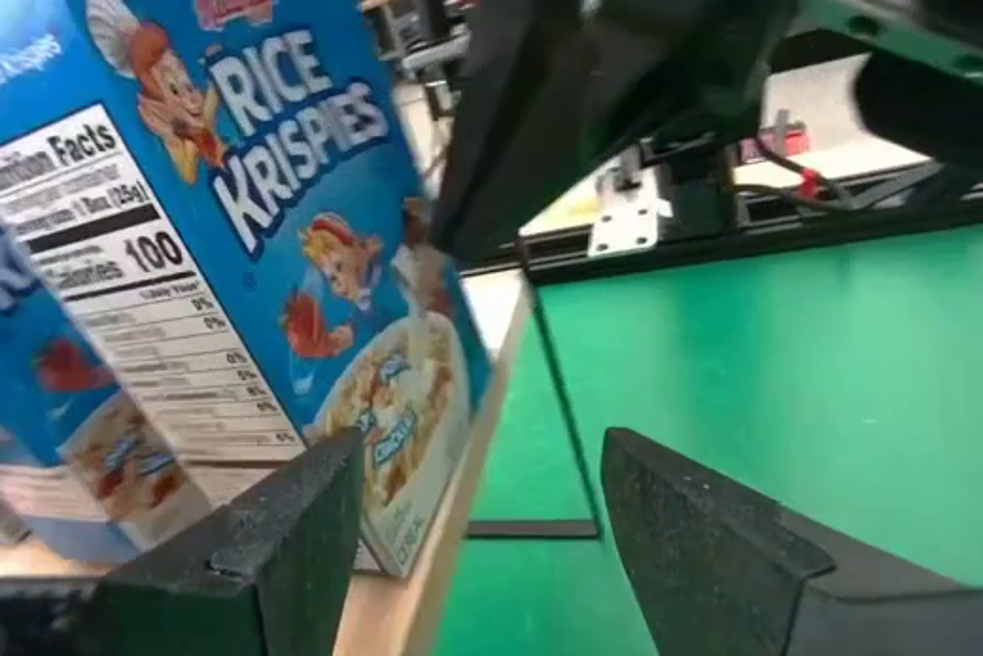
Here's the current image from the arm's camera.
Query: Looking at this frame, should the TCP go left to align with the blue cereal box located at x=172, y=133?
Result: Yes.
